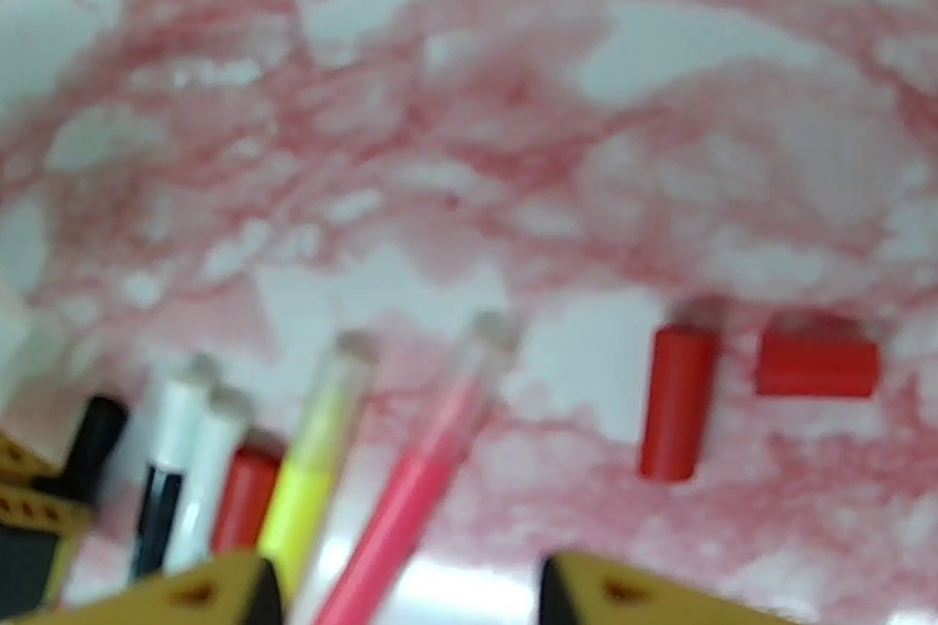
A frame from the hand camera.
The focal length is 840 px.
### If a sheet were pulled sideways across the picture so it covered the yellow pen at pixel (313, 465) before the red cap at pixel (684, 350), which side would it come from, right or left?
left

### If the image is given a quarter turn clockwise, would the yellow pen at pixel (313, 465) end up below or above the red cap at pixel (684, 350)?
above

### Sliding a ruler held flat across the picture from its top edge downward, which of the red cap at pixel (684, 350) or the yellow pen at pixel (313, 465) does the ruler reach first?
the red cap

